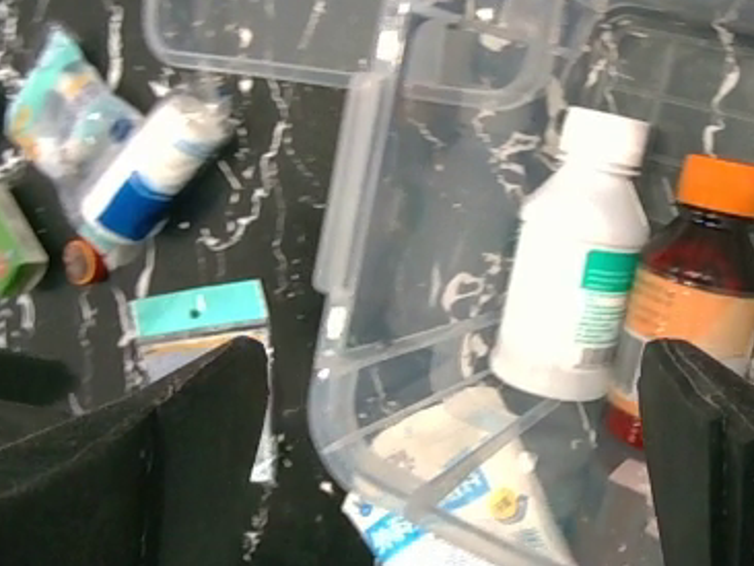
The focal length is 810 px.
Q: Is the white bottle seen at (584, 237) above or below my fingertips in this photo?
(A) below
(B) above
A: (B)
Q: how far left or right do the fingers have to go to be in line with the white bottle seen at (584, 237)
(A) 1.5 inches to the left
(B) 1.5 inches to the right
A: (B)
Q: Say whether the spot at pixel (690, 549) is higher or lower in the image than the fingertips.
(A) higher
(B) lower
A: (B)
